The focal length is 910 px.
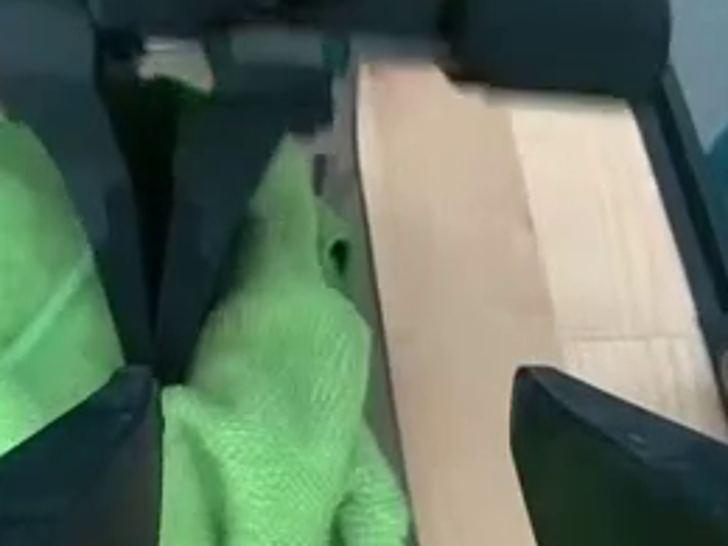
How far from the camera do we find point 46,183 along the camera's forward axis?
207 mm

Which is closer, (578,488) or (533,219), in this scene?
(578,488)

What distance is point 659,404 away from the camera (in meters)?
0.28

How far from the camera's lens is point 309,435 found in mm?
184

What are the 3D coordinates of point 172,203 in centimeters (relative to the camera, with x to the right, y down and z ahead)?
(-4.3, -1.6, 19.9)

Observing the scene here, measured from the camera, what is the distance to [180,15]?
149 millimetres

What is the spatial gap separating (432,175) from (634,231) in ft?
0.22

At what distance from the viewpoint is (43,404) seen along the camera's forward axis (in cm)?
18.0

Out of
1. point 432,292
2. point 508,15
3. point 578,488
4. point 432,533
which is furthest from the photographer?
point 432,292

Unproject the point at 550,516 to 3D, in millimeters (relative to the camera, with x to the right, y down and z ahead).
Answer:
(19, 25, 97)

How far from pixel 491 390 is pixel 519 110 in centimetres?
10.7

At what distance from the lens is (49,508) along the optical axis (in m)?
0.07

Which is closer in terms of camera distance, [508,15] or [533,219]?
[508,15]

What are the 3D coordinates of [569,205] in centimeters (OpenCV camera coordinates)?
(6.7, -2.2, 31.0)

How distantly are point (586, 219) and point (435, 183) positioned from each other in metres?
0.05

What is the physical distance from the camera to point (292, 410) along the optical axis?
18.5 cm

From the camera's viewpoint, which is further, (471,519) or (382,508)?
(471,519)

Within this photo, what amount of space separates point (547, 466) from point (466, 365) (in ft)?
0.59

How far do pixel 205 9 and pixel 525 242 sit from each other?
0.573ft

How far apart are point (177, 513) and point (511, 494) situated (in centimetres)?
11.8

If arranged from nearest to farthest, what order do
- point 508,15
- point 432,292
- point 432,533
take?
point 508,15
point 432,533
point 432,292

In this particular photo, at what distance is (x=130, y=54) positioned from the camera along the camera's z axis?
0.17 m

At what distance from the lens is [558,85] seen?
161 mm
